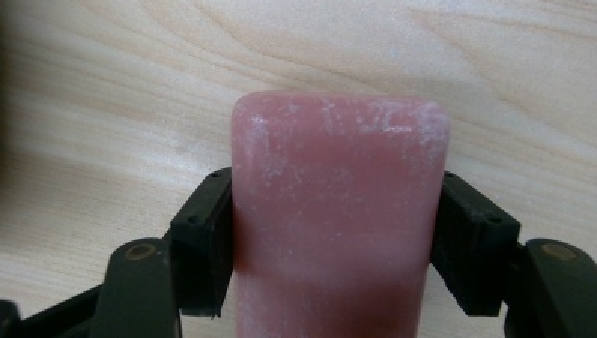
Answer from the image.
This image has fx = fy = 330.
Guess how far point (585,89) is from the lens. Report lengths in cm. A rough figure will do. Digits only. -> 10
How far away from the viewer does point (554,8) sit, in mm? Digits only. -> 93
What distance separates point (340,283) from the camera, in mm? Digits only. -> 70
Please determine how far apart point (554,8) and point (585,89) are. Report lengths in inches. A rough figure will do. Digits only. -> 1
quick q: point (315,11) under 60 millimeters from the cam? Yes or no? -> no
